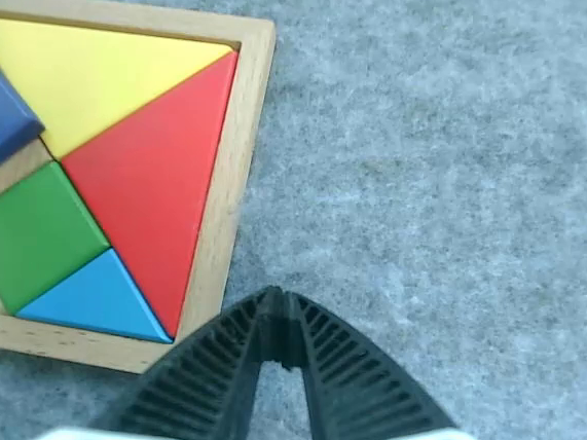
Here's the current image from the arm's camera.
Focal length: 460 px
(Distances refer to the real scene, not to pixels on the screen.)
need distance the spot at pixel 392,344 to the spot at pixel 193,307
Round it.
Straight line: 6 cm.

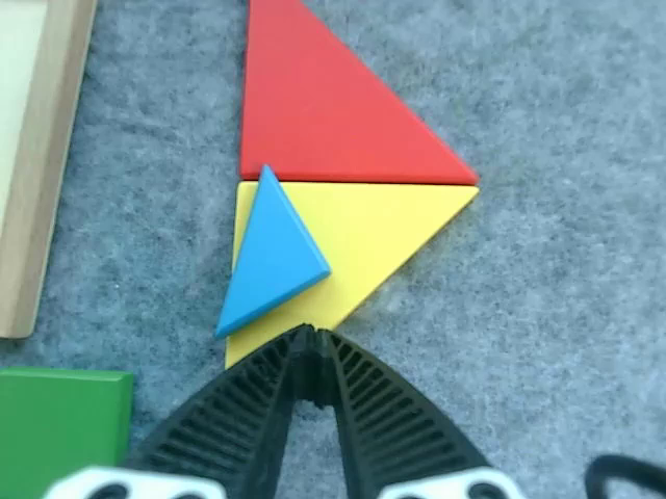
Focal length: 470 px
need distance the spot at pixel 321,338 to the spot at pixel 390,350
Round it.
Straight line: 3 cm.

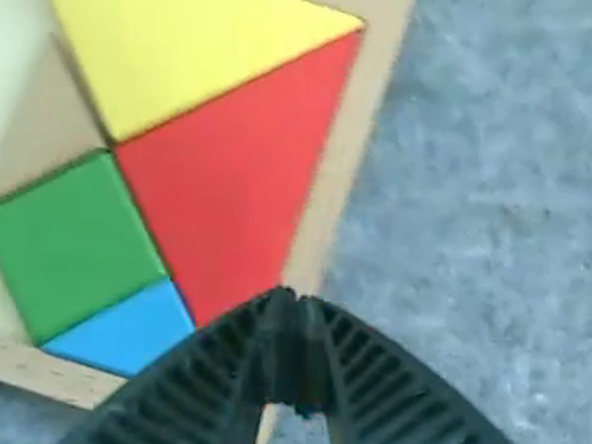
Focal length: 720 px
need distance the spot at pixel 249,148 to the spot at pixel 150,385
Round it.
Straight line: 9 cm.

